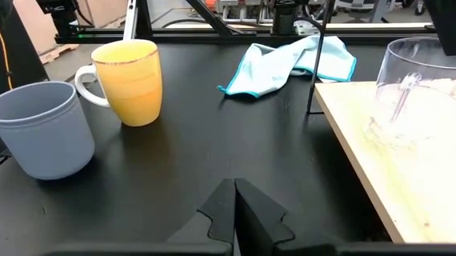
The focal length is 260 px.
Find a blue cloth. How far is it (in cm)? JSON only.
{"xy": [269, 64], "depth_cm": 48.2}
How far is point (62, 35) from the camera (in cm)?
73.1
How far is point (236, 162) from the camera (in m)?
0.31
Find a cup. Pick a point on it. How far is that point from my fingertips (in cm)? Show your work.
Where the fingertips would meet: at (232, 189), depth ≈ 10.9 cm
Cup: at (125, 68), depth ≈ 31.0 cm
Ahead = object depth - fingertip depth = 31.0 - 10.9 = 20.1 cm
Right of the fingertips ≈ -10.9 cm
Down from the fingertips ≈ -11.0 cm
Distance = √(ahead² + right² + down²) = √(20.1² + (-10.9)² + (-11.0)²) = 25.4 cm
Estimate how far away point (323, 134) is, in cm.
34.2
